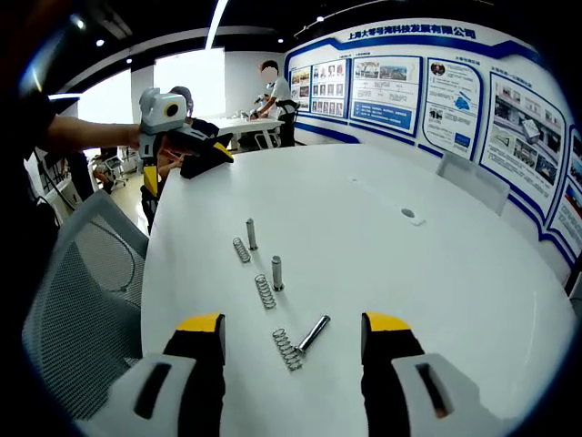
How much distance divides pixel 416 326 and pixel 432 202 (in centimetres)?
46.1

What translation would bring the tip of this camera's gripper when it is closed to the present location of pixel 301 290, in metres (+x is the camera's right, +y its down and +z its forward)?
(0.006, 0.029, 0.129)

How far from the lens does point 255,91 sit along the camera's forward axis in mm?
3697

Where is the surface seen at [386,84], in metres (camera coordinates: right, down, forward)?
(1.178, -1.794, 1.737)

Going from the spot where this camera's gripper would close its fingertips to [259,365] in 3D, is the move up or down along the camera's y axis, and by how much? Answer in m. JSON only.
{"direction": "down", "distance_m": 0.091}

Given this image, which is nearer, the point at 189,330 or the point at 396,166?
the point at 189,330

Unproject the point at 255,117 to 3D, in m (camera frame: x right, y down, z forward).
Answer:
(-0.560, -1.568, 2.454)

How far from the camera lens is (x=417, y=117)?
1593mm

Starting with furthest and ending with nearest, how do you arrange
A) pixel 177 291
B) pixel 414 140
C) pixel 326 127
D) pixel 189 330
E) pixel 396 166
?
pixel 326 127, pixel 414 140, pixel 396 166, pixel 177 291, pixel 189 330

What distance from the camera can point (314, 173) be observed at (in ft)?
2.020

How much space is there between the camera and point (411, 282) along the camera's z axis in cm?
25.8

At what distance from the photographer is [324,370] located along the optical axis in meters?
0.163

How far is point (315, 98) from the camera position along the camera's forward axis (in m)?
3.123

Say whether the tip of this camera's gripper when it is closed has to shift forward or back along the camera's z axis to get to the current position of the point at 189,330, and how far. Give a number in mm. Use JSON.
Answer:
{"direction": "back", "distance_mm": 51}

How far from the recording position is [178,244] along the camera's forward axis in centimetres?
31.9

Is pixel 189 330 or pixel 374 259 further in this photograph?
pixel 374 259

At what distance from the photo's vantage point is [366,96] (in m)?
2.131

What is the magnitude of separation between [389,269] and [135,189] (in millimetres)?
3627

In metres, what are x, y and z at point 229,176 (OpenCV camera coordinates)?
(-0.214, -0.162, 0.595)

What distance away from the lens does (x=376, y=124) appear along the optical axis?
7.135ft

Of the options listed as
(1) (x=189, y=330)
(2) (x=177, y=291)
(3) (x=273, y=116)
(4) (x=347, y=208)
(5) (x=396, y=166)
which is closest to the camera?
(1) (x=189, y=330)

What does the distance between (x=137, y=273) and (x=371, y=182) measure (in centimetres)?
67.4

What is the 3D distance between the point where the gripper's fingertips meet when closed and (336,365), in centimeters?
11.1

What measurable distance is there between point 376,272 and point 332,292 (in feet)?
0.281

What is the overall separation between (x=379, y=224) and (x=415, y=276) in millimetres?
150

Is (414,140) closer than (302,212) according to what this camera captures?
No

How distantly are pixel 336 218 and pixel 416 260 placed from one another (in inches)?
7.30
